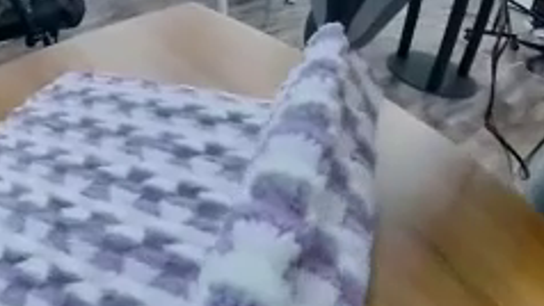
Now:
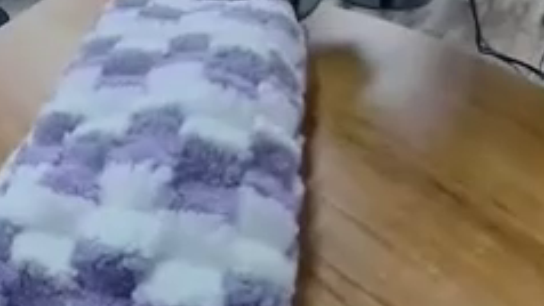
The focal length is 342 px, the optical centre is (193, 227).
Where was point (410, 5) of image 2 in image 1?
[454, 94]
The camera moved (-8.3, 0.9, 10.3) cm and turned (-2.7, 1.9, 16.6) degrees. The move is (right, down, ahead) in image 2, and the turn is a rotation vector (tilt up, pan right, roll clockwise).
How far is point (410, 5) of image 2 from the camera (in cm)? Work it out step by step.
Same point in image 1: (454, 94)
Lens distortion: too large to triangulate
Depth by eye ≈ 143.6 cm
